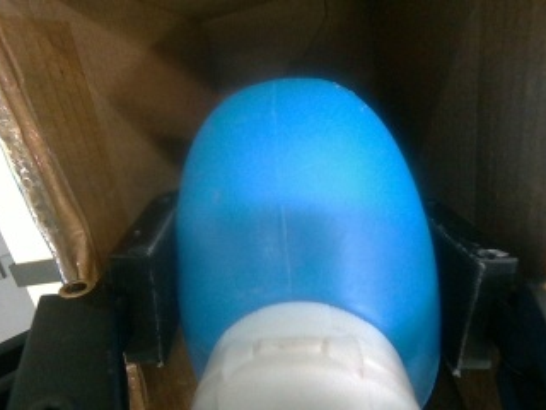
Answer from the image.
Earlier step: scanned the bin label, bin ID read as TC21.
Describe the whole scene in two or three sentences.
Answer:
A smooth blue container with a white cap fills the middle of the view, with a black gripper jaw on either side. Brown, cardboard-like walls surround it, and the upper area is in shadow. At the left edge there's a shiny brownish strip and a bright area beyond it.
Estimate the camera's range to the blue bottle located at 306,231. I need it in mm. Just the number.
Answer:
71
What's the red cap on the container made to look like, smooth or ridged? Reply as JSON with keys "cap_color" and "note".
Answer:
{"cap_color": "white", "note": "The cap isn't red, it's white, with a raised ridge visible on it."}
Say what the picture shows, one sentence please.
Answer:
A blue rounded container with a white cap sits between two black gripper jaws, with brown cardboard-like surfaces behind it.
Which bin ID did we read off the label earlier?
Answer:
Bin ID TC21
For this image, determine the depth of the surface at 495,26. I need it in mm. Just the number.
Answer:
77
